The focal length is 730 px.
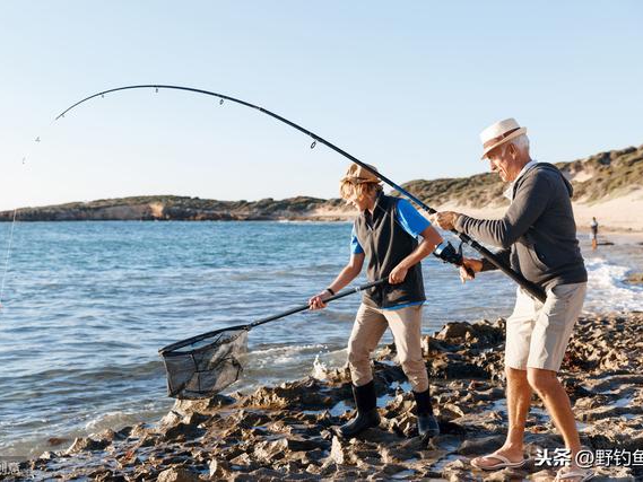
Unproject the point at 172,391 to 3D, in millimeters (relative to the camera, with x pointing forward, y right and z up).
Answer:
(5452, -1115, -1124)

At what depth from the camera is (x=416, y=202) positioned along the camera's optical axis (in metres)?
5.45

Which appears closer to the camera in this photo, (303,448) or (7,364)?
(303,448)

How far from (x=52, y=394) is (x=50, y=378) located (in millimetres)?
827

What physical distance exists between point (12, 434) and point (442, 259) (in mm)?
4781

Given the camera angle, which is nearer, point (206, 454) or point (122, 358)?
point (206, 454)

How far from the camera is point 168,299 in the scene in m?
18.7

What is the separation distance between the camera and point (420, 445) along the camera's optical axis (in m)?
5.22

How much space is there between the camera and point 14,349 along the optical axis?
1150 centimetres

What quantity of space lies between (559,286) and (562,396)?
0.65 m

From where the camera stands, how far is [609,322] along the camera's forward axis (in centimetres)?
1126

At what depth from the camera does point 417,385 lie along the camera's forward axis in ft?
17.3

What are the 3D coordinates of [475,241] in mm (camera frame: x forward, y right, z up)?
(4575, 964, 0)

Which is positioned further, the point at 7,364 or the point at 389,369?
the point at 7,364

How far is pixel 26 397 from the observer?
28.0 ft

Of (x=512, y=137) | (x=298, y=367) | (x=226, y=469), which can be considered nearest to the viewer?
(x=512, y=137)

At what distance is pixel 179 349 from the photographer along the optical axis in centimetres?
548

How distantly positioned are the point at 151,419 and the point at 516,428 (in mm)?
4047

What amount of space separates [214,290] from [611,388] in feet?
50.1

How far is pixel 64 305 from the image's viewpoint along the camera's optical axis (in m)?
18.3

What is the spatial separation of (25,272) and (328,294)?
94.4 feet

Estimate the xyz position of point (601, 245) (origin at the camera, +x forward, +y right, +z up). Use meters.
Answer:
(35.07, 13.47, -0.22)

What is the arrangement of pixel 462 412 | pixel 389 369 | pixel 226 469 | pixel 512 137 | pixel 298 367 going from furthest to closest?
1. pixel 298 367
2. pixel 389 369
3. pixel 462 412
4. pixel 226 469
5. pixel 512 137
